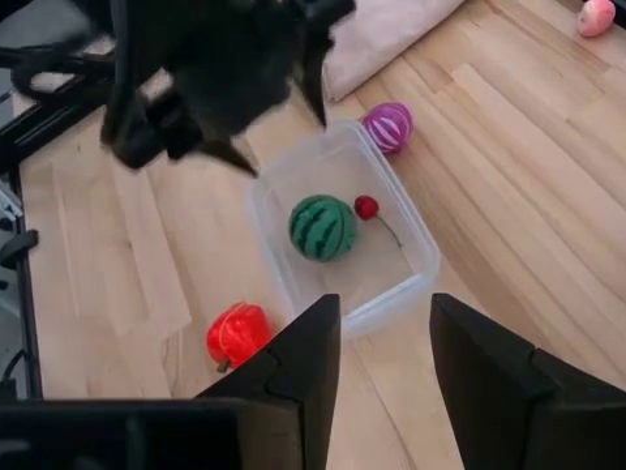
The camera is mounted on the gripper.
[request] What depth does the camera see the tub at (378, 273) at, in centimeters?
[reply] 38.7 cm
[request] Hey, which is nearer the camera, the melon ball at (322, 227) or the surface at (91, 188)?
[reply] The melon ball at (322, 227)
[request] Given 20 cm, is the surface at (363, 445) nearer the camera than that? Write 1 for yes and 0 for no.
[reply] 0
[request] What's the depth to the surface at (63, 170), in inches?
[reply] 24.9 in
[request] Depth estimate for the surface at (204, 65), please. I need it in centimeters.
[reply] 21.7 cm
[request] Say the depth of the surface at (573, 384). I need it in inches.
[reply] 2.3 in
